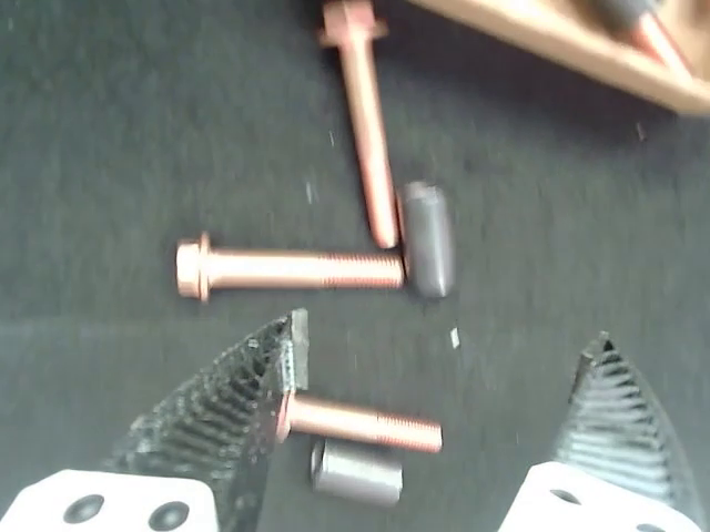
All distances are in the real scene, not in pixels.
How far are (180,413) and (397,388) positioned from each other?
0.300 feet

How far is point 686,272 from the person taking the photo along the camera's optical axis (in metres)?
0.167

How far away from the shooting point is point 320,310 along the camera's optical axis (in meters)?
0.159

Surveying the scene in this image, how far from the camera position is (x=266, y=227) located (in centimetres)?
14.7

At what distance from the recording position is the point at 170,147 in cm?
13.8

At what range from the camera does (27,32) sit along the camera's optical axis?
12.7cm

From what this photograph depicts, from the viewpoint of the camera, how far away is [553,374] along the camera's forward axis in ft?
0.572

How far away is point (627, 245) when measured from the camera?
16.2cm

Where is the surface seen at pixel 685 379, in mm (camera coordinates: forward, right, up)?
(180, 121, -43)

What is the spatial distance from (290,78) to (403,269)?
6.5 centimetres

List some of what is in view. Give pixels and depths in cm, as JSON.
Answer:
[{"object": "dark sleeve", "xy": [427, 237], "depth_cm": 14.9}]

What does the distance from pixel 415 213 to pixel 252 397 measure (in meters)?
0.074

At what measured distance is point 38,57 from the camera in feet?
0.424

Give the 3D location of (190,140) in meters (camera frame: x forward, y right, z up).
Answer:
(0.138, -0.043, 0.033)

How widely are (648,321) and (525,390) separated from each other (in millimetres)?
47
